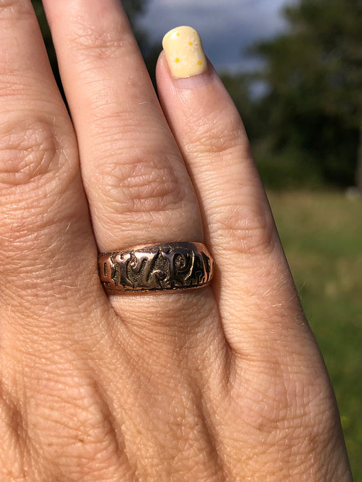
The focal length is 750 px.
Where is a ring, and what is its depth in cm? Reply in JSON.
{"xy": [156, 268], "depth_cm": 12.9}
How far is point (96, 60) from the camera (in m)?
0.134
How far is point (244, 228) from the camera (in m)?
0.141
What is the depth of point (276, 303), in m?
0.140
